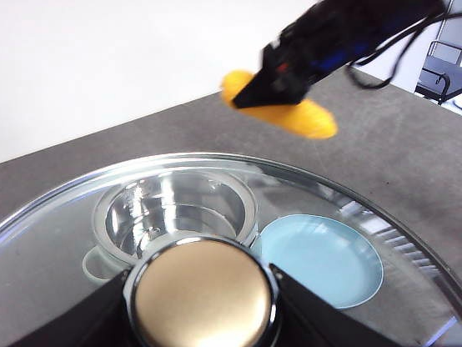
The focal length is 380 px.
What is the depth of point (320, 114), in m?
0.43
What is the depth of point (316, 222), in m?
0.68
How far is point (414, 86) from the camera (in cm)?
170.0
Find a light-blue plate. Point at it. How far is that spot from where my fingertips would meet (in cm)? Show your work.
Where the fingertips would meet: at (201, 277), depth ~ 13.3 cm
Light-blue plate: at (320, 258), depth ~ 62.1 cm
Forward = object depth - fingertip depth = 62.1 - 13.3 = 48.8 cm
Right of the fingertips ~ 19.5 cm
Down from the fingertips ~ 6.9 cm
Straight-line distance = sqrt(forward**2 + right**2 + down**2) = sqrt(48.8**2 + 19.5**2 + 6.9**2) = 53.0 cm
